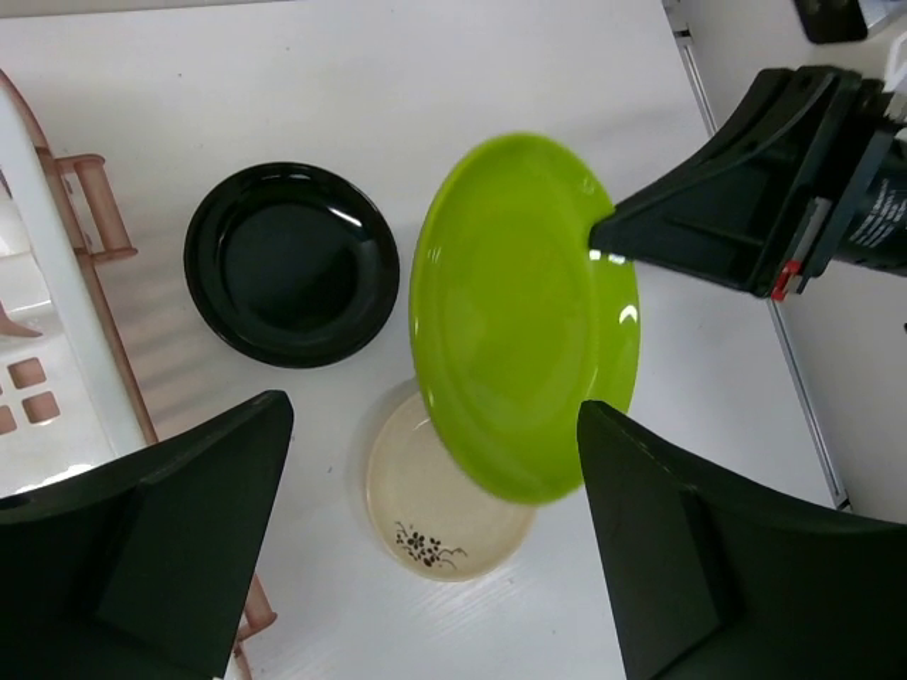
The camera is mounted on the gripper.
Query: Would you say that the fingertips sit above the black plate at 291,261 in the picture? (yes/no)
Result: no
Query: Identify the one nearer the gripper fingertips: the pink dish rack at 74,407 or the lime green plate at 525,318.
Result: the lime green plate
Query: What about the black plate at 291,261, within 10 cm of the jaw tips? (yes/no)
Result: no
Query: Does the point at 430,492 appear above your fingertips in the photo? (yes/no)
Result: no
